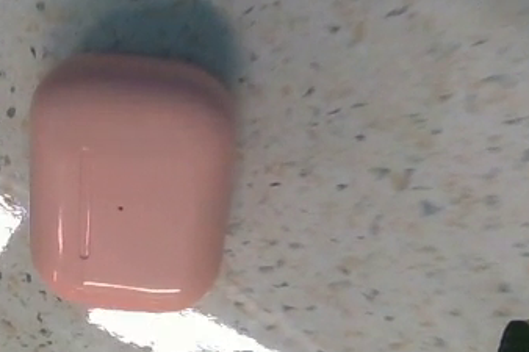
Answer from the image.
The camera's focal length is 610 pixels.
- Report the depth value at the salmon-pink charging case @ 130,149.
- approx. 0.126 m
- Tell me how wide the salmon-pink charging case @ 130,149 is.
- approx. 0.043 m
